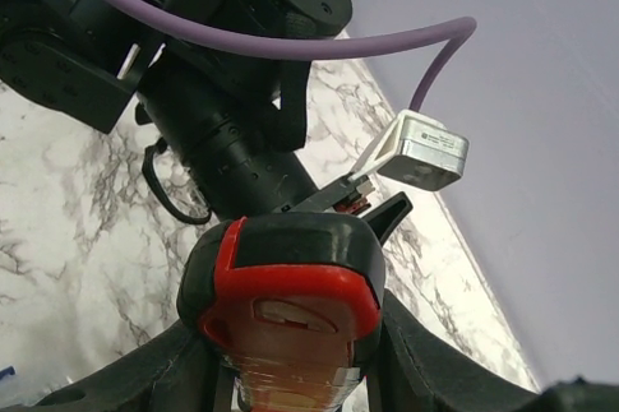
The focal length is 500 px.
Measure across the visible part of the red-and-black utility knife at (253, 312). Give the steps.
True span ≈ 3.6 cm
Edges: (178, 306), (379, 324)
Span in the image = √((379 − 178)² + (324 − 306)²) = 202 px
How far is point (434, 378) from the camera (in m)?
0.080
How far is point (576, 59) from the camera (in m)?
0.499
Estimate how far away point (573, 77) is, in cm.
50.3
